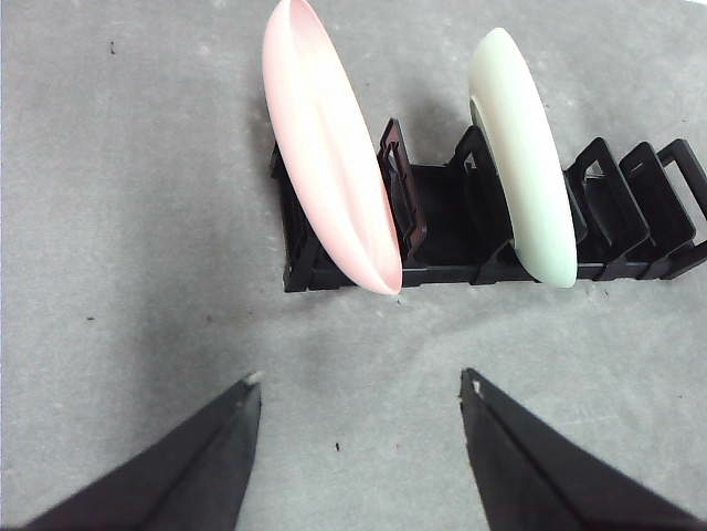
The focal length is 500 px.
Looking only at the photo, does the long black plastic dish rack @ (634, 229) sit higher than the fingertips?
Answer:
yes
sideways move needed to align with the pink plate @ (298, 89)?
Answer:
3.4 cm to the left
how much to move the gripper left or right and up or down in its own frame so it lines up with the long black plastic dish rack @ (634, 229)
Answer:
22.9 cm to the right and 4.9 cm down
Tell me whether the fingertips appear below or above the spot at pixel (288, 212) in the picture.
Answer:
below
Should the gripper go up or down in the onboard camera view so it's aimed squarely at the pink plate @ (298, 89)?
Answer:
up
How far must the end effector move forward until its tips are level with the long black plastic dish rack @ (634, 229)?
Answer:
30.5 cm
